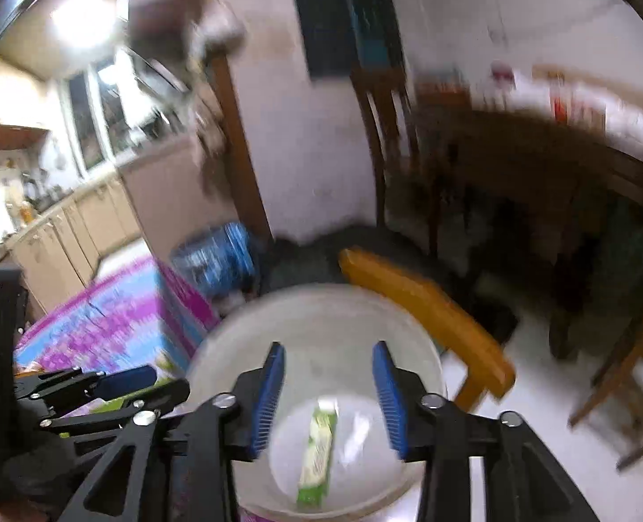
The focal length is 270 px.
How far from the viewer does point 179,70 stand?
52.85 inches

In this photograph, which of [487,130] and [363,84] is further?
[363,84]

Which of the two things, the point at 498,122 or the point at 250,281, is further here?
the point at 250,281

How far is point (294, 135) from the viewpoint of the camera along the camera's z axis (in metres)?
1.14

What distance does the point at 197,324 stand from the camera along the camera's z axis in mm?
659

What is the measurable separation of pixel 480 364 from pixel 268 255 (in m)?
1.03

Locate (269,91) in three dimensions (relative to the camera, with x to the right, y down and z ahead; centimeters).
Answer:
(-22.6, -72.4, 98.6)

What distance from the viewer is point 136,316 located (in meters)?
0.36

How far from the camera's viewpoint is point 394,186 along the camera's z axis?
1529 mm

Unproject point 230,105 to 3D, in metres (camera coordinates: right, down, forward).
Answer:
(-0.371, -0.639, 0.936)

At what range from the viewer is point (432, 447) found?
0.185 ft

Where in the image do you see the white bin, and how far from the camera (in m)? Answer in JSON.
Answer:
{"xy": [223, 354], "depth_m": 0.271}

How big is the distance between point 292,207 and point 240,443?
1.26 m

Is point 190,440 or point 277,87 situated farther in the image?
point 277,87

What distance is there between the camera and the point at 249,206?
4.071ft

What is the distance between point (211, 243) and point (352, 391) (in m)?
0.85

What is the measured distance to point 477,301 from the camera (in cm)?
86.4

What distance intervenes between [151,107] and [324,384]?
3.31 metres
